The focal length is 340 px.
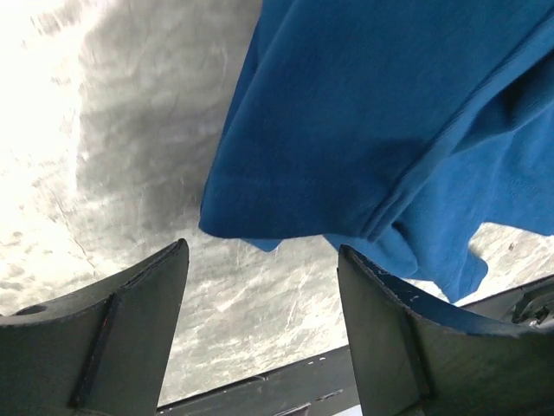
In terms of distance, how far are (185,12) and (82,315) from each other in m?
0.10

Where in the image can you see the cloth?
(389, 113)

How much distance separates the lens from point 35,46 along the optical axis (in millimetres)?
105

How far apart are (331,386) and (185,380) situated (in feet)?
0.50

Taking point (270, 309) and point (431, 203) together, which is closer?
point (431, 203)

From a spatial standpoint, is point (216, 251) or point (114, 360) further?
point (216, 251)

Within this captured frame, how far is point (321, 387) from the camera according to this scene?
312 mm

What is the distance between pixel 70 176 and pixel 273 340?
17.7 centimetres

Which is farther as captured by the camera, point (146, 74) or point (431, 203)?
point (431, 203)

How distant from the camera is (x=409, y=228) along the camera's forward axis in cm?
18.7

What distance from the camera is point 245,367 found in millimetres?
255

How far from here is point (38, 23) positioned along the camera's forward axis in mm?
102

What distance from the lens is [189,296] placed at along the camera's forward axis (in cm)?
19.1

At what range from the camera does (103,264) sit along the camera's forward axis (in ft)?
0.52

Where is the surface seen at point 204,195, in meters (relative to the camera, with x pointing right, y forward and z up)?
(-0.030, 0.142, 0.006)

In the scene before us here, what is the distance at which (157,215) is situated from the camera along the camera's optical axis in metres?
0.15

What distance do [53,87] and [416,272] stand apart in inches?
8.38

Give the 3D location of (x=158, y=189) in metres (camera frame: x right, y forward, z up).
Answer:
(-0.051, 0.147, 0.009)
